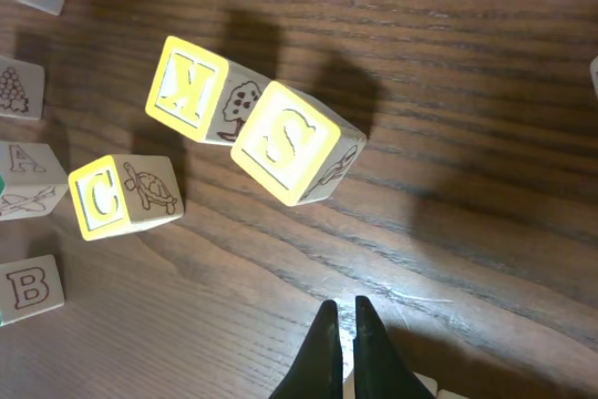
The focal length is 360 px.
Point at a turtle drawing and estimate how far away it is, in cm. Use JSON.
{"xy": [143, 182], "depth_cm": 15.2}
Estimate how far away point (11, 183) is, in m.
0.172
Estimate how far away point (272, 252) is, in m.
0.153
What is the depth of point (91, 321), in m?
0.199
